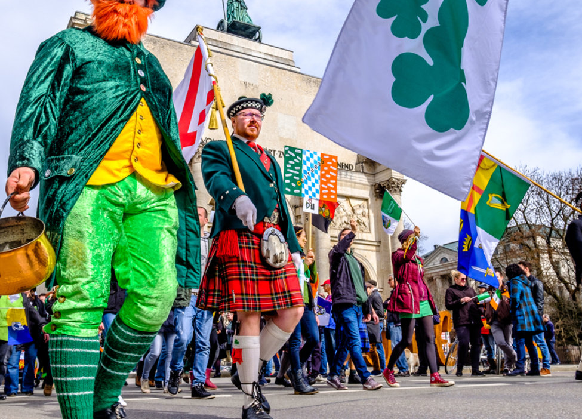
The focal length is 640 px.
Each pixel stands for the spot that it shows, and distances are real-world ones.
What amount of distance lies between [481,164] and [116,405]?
7529 mm

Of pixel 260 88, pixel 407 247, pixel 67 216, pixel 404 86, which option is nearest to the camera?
pixel 67 216

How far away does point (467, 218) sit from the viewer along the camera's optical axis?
383 inches

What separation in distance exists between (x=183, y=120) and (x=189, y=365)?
20.6 ft

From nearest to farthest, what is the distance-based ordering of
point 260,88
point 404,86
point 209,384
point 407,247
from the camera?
point 404,86
point 407,247
point 209,384
point 260,88

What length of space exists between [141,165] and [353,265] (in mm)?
6096

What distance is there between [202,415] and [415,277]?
4527 mm

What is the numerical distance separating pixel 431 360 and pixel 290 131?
2199 cm

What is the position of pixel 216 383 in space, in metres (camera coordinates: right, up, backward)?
(-1.43, -3.33, -12.24)

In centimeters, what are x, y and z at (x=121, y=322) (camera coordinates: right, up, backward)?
(-75, -50, -283)

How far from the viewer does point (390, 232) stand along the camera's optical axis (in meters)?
13.6

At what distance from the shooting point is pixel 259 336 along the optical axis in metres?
4.34

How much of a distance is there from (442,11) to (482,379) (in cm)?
798

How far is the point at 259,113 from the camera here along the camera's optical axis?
4551 mm

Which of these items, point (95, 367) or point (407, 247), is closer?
point (95, 367)

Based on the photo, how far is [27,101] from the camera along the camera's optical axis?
8.92 feet

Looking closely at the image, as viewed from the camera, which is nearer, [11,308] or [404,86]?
[404,86]

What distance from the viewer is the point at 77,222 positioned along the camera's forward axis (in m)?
2.66

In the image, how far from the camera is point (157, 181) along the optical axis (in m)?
2.92

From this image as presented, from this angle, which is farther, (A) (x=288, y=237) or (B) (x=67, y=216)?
(A) (x=288, y=237)

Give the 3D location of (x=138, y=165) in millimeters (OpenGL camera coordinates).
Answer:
(-691, 202, -2873)

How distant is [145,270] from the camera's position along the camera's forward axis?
2.82 m

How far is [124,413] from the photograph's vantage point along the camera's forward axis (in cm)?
437
